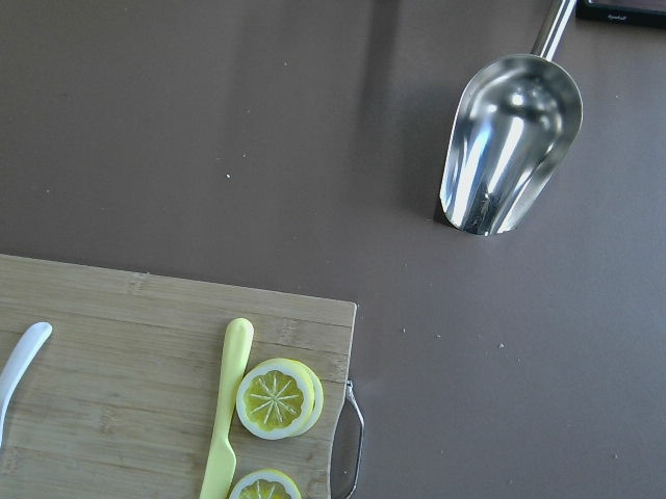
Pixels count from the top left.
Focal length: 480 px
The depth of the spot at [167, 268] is 42 centimetres.
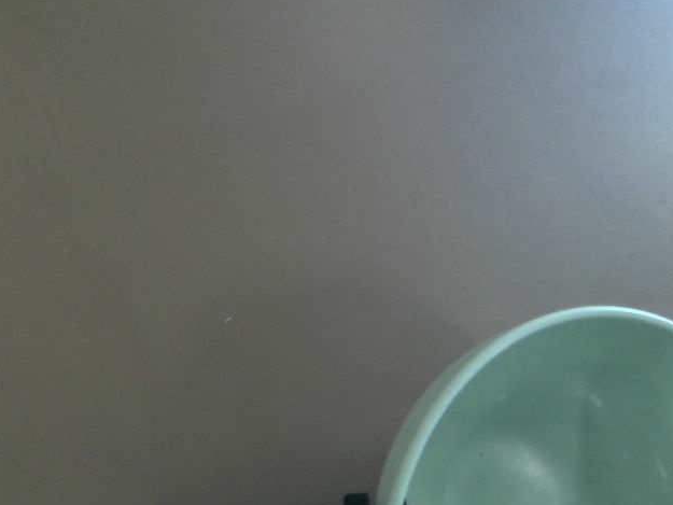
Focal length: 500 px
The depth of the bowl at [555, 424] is 19 centimetres.
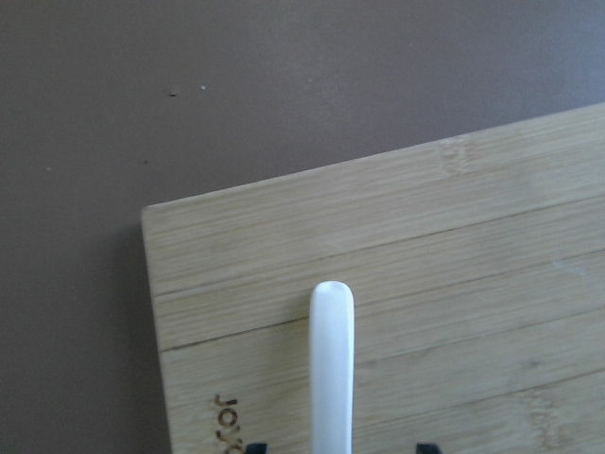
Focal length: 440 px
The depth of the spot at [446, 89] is 22 centimetres.
